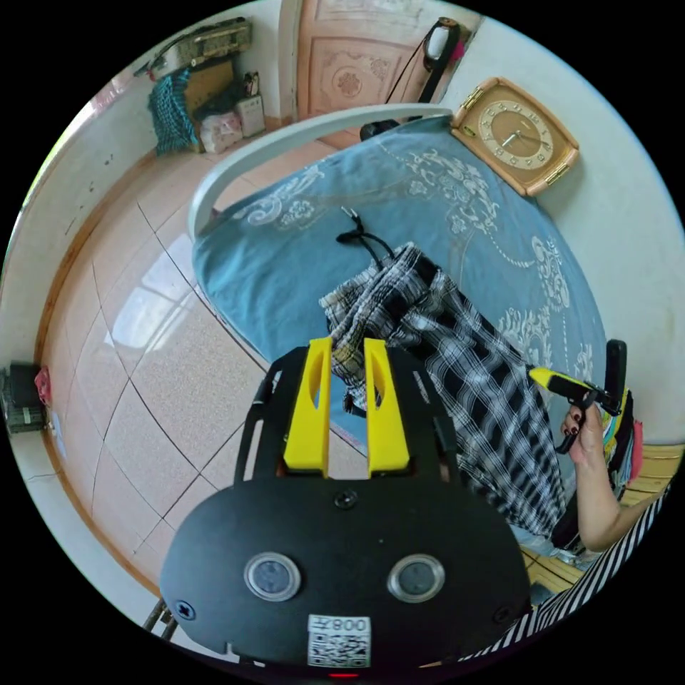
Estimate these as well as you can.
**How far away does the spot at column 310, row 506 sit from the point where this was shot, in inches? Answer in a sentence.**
The camera is separated from the spot at column 310, row 506 by 1.8 inches.

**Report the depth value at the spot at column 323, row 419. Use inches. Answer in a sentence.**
From the lens, the spot at column 323, row 419 is about 3.0 inches away.

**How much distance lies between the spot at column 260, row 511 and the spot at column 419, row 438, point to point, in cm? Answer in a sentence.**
The estimated distance from the spot at column 419, row 438 to the spot at column 260, row 511 is 6.0 centimeters.

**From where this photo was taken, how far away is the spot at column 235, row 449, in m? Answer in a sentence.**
From where the picture was taken, the spot at column 235, row 449 is about 0.525 meters away.

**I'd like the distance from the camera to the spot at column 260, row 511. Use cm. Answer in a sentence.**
The spot at column 260, row 511 sits 4.2 centimeters from the camera.

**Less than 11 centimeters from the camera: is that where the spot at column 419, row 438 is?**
Yep.

